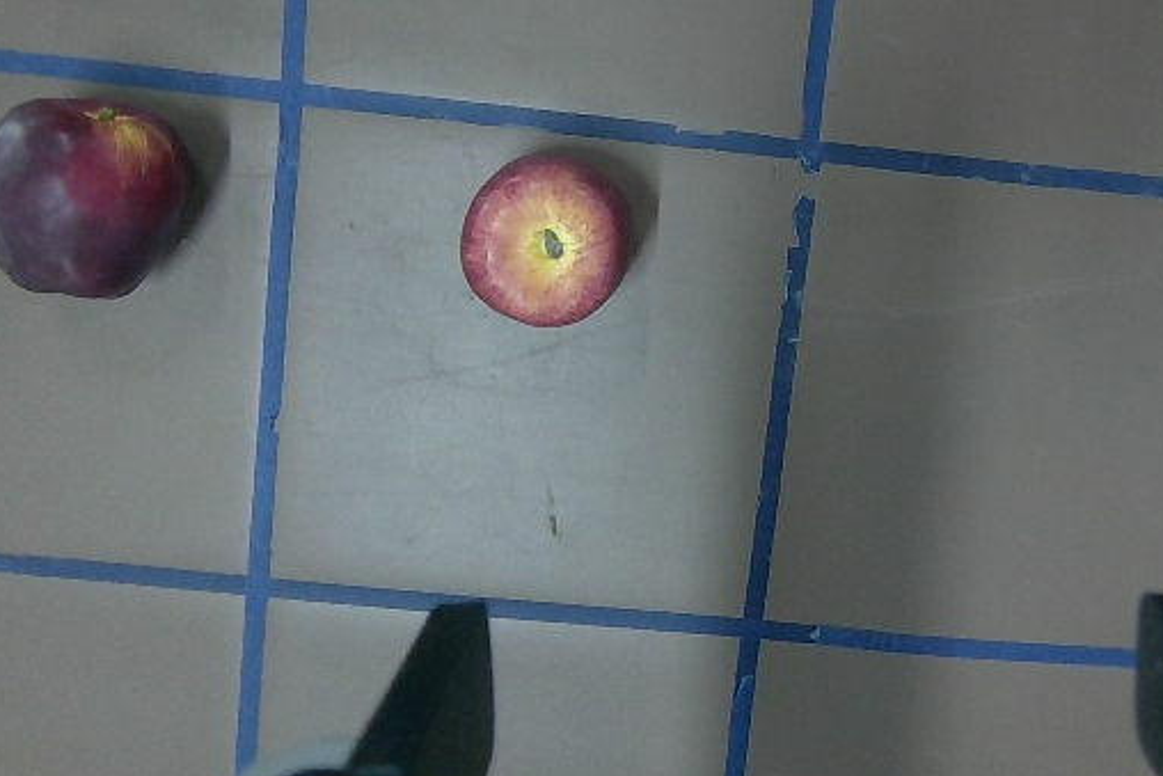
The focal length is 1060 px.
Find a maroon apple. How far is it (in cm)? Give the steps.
Position in the image: (90, 179)
Opposite edges: (89, 99), (89, 296)
Size in pixels = 296 - 99 = 197 px
True size ≈ 8.2 cm
Distance = focal length * true size / size in pixels = 1060 * 8.2 / 197 = 44.1 cm
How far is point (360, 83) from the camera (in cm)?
48.8
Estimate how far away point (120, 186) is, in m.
0.432
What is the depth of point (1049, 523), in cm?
52.8
